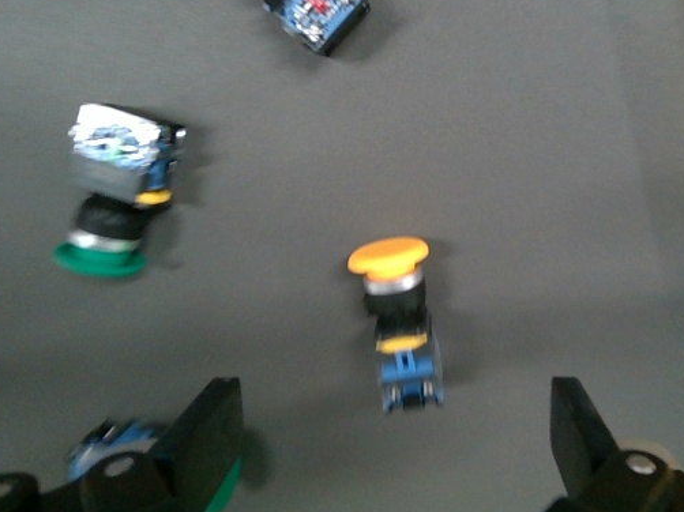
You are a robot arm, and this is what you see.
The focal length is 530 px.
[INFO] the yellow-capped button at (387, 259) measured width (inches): 1.5
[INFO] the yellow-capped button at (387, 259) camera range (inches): 9.7
